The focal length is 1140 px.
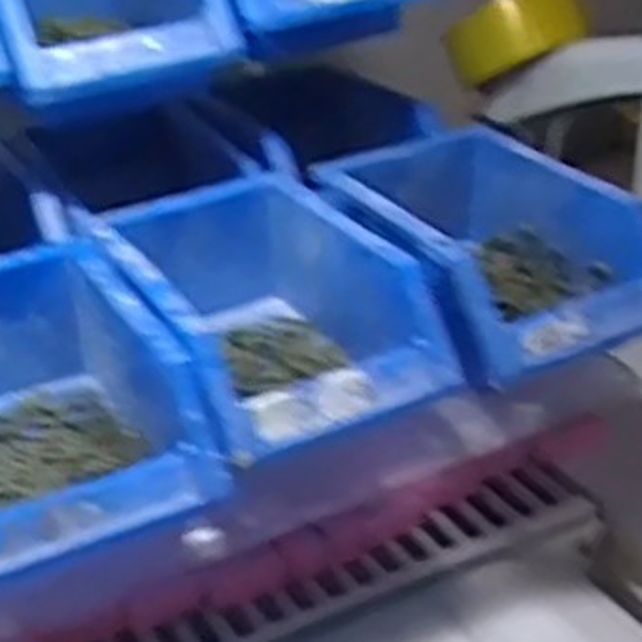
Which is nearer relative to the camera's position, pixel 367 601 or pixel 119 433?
pixel 119 433

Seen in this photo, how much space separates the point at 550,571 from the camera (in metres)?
0.620

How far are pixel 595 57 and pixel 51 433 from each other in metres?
0.399

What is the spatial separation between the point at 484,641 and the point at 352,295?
7.30 inches

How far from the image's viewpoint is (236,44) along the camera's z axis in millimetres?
615

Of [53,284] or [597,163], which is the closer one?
[53,284]

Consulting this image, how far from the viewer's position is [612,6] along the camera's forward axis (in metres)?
0.975

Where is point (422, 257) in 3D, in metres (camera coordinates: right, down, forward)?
(0.050, -0.031, 0.565)

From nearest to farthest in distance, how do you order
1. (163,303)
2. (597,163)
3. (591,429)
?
1. (163,303)
2. (591,429)
3. (597,163)

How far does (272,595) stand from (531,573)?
0.138 m

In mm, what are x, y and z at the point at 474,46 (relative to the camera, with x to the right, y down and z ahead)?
(110, -197, 823)

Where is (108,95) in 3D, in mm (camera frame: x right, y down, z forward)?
(-114, -122, 610)

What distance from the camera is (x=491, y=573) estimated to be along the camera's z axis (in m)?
0.611

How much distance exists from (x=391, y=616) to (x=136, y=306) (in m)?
0.214

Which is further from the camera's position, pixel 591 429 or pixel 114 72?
pixel 591 429

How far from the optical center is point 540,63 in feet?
2.496

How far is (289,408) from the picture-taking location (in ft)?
1.682

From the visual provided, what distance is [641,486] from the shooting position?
2.232 ft

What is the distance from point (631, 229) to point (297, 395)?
210 millimetres

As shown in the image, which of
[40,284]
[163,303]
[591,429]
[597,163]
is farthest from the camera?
[597,163]

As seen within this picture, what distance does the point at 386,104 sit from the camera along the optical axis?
762 mm

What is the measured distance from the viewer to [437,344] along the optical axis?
1.781ft

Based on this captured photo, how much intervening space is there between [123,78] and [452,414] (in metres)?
0.246
